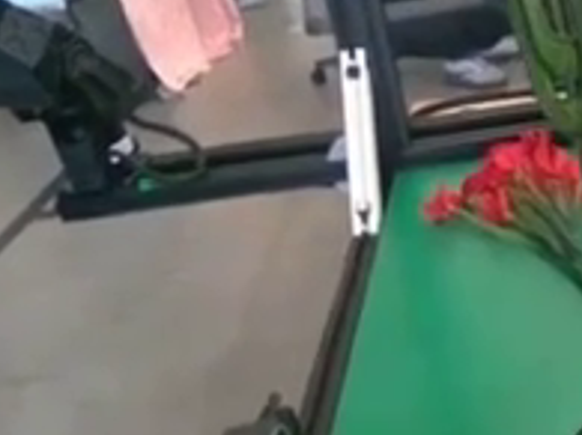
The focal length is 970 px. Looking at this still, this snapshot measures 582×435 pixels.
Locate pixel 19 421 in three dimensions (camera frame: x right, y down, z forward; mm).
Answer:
(-563, 449, 2308)

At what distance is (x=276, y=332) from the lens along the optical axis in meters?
2.372

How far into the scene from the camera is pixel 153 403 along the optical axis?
2218 mm

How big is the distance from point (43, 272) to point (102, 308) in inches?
15.96

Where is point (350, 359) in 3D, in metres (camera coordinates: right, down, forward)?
(0.035, 0.082, 0.569)

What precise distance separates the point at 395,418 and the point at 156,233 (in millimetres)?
2668

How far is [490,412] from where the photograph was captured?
486 mm

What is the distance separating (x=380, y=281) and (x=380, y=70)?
20.8cm

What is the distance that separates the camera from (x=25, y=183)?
382.7 centimetres

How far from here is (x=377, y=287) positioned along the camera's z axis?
25.27 inches

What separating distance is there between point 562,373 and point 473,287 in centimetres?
12.1

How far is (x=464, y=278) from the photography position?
625mm

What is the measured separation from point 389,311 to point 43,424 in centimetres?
179.5

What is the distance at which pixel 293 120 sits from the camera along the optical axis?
3578mm

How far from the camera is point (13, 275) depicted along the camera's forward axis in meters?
3.101

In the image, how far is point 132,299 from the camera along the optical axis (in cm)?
274.8

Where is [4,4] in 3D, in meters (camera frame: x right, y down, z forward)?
(-0.200, -0.155, 0.809)

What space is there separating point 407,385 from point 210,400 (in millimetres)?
1680
